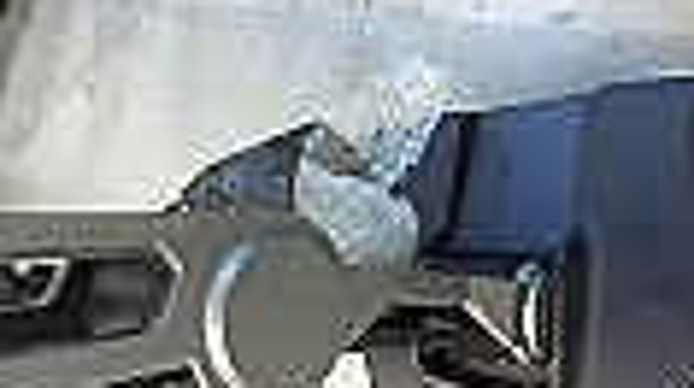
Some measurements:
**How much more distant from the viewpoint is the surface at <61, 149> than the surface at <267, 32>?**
1.15m

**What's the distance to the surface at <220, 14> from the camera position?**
1.87m

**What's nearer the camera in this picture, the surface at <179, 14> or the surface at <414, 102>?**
the surface at <414, 102>

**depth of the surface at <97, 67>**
2.62m

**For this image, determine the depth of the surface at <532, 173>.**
0.71m

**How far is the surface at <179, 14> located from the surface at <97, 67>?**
0.75m

